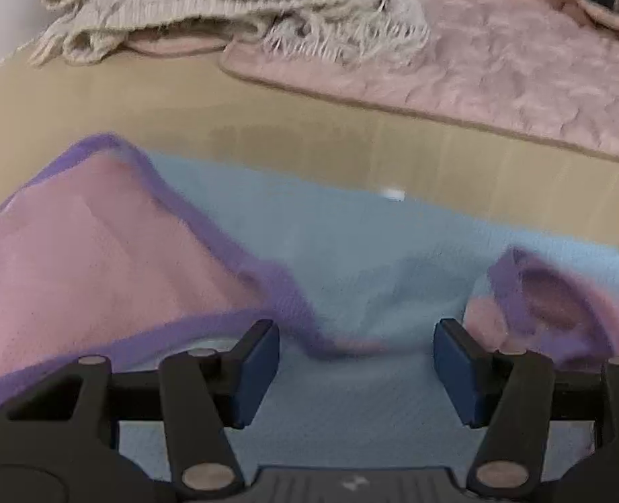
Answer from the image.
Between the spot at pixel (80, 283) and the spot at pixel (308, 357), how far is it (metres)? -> roughly 0.100 metres
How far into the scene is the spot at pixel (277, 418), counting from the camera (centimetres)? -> roughly 16.1 centimetres
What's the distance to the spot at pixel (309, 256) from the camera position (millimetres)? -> roughly 219 millimetres
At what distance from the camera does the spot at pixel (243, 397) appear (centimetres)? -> roughly 10.4 centimetres
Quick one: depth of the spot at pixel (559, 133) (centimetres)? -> roughly 33.1 centimetres
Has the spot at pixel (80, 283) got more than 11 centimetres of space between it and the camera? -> yes
